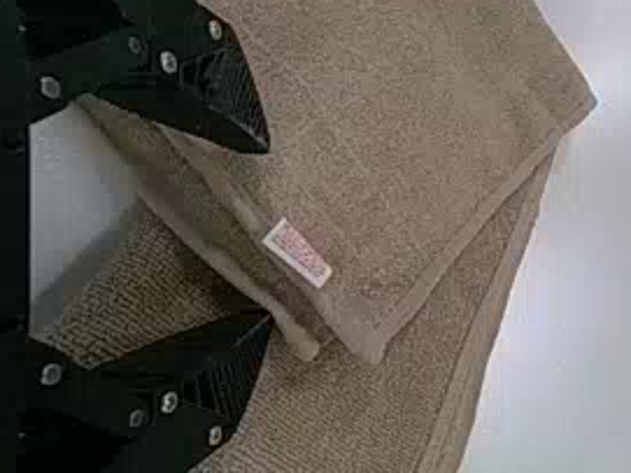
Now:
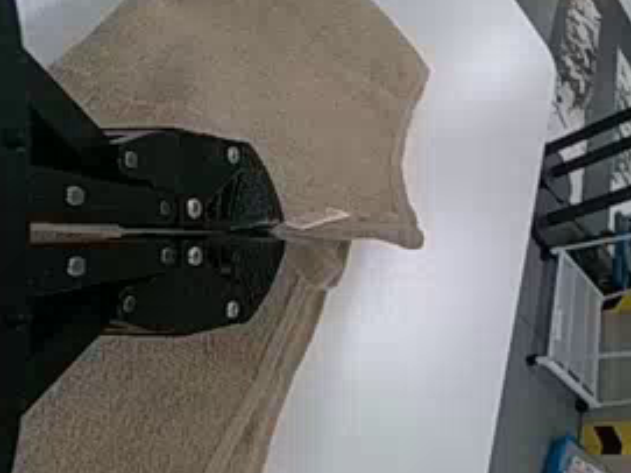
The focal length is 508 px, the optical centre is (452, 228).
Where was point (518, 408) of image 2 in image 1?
hidden
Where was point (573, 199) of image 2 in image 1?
out of view
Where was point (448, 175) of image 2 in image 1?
[609, 243]
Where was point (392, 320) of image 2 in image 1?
[551, 433]
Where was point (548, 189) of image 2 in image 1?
out of view
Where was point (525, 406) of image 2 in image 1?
hidden
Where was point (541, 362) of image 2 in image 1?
out of view
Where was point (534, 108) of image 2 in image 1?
out of view
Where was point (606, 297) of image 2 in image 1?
out of view
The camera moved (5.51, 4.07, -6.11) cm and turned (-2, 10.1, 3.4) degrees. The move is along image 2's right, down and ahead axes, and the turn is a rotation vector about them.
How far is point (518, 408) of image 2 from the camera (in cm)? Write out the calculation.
Same point in image 1: hidden, so can't triangulate
Depth ≈ 180.9 cm
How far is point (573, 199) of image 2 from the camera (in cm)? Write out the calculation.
Same point in image 1: out of view, so can't triangulate
Depth ≈ 263.3 cm
